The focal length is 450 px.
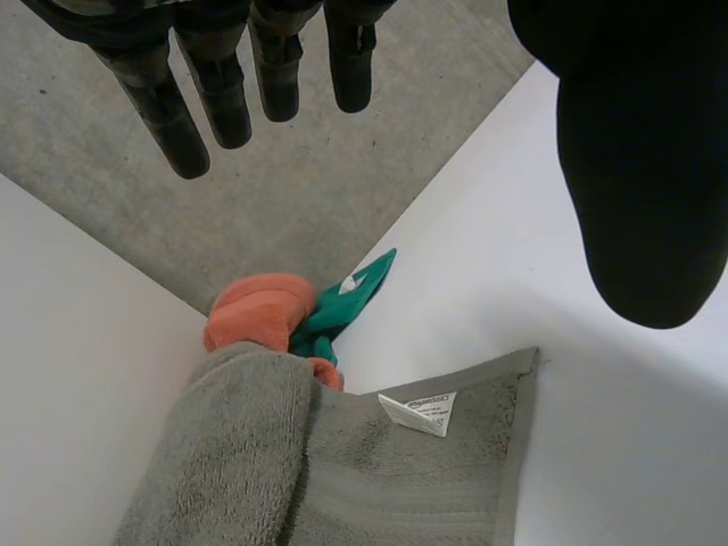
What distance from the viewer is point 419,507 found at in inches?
9.11

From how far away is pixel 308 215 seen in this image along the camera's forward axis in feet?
2.159

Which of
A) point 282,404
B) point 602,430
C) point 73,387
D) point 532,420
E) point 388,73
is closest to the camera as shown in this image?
point 602,430

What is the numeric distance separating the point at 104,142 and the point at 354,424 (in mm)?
530

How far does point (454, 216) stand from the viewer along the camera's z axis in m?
0.484

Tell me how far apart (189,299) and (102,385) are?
0.272 meters

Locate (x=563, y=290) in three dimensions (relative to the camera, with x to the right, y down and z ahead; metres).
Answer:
(0.115, 0.008, 0.258)

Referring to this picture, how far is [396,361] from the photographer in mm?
365

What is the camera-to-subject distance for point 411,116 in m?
0.636

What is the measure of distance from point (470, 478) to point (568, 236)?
16.4cm

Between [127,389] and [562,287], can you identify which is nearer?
[562,287]

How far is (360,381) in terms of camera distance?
39.3 cm

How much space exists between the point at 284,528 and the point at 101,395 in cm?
24.3

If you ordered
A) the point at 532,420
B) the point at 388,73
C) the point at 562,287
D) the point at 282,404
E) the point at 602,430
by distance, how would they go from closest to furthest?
the point at 602,430 → the point at 532,420 → the point at 562,287 → the point at 282,404 → the point at 388,73

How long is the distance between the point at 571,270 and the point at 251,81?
0.502m

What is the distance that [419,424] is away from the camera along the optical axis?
265 mm

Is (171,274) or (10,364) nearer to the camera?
(10,364)

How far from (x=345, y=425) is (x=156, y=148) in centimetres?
48.9

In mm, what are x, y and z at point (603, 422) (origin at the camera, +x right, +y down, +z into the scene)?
(99, 61, 184)

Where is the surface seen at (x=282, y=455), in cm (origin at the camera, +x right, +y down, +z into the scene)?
(-5.3, 11.6, 28.7)

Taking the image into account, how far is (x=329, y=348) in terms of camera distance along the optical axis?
489mm

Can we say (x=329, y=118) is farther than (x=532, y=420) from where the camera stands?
Yes

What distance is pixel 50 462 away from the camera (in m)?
0.313
